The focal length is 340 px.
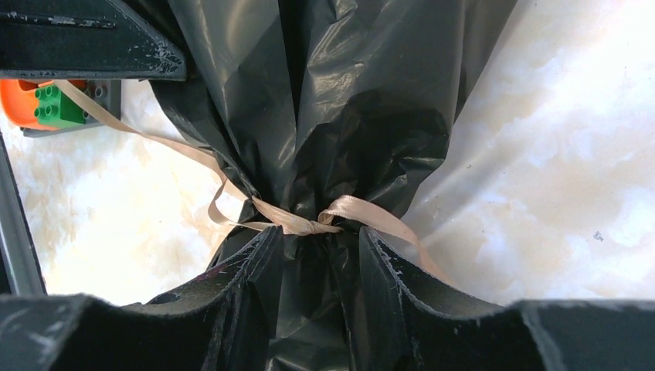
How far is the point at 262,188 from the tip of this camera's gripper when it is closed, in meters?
0.042

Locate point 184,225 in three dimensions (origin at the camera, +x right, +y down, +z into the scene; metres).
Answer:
(-0.107, 0.028, 0.248)

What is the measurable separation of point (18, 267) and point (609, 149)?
48.7 cm

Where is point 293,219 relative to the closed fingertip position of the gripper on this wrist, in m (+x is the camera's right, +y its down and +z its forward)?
(-0.012, -0.006, 0.010)

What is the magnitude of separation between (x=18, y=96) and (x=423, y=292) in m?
0.384

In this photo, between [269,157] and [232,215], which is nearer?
[269,157]

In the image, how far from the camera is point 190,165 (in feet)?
0.815

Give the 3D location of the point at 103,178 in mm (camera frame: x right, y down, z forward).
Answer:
(-195, -8, 287)

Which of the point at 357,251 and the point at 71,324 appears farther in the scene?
the point at 357,251

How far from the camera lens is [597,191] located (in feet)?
0.496

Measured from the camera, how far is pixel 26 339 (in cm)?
3.1

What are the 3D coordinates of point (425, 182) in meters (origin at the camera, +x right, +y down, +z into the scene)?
(0.053, -0.003, 0.182)

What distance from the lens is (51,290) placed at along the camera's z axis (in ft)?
1.019

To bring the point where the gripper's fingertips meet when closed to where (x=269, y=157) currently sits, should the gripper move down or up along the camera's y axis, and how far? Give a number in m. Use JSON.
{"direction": "up", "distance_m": 0.035}

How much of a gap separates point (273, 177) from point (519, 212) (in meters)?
0.122

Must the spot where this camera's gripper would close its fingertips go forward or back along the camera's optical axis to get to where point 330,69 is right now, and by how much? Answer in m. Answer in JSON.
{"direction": "back", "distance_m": 0.018}

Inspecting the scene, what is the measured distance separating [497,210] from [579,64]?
0.078 meters

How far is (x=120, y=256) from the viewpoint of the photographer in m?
0.275

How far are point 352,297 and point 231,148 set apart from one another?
3.85 inches

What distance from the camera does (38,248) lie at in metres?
0.321

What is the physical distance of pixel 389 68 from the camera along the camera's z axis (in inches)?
5.01

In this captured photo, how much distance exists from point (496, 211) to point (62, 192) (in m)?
0.362

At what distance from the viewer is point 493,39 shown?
0.530 feet

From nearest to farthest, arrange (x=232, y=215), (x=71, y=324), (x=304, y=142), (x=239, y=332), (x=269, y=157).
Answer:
1. (x=71, y=324)
2. (x=239, y=332)
3. (x=304, y=142)
4. (x=269, y=157)
5. (x=232, y=215)

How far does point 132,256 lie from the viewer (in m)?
0.269

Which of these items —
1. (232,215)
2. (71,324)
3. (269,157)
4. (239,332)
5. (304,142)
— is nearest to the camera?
(71,324)
